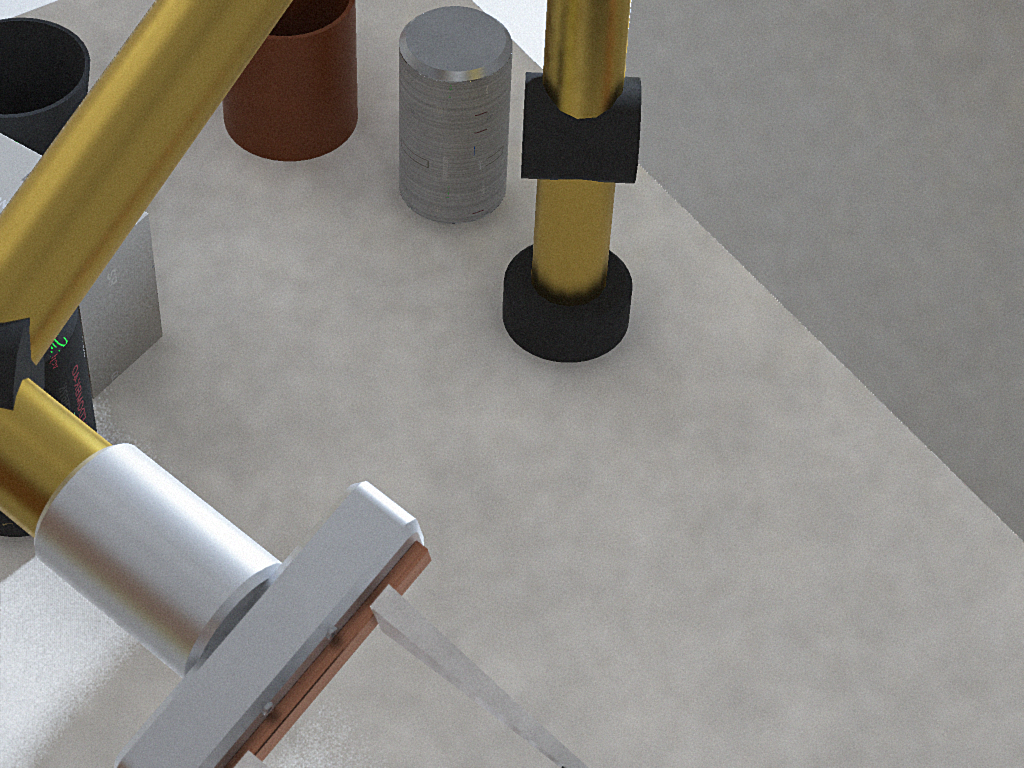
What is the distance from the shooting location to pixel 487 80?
4.324 ft

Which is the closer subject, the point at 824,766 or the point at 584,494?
the point at 824,766

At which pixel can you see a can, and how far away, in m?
(454, 113), 1.329 m

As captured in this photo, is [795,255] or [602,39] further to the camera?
[795,255]

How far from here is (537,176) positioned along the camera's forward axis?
4.047 ft

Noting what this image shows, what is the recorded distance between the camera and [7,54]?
140.7cm

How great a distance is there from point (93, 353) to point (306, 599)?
0.511 metres

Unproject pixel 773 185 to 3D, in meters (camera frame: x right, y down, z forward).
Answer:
(0.209, -0.158, 1.835)

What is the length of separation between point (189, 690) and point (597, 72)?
508mm

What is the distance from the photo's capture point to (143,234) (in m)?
1.263

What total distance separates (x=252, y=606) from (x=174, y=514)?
0.143 feet

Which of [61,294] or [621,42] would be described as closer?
[61,294]

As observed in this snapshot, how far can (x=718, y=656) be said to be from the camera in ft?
3.931

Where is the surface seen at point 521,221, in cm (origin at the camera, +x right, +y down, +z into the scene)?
(0.6, -9.9, 140.6)

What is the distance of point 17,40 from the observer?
1.402 meters

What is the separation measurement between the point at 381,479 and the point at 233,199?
0.239 m

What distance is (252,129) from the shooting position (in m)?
1.420

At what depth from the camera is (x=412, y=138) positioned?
4.456ft
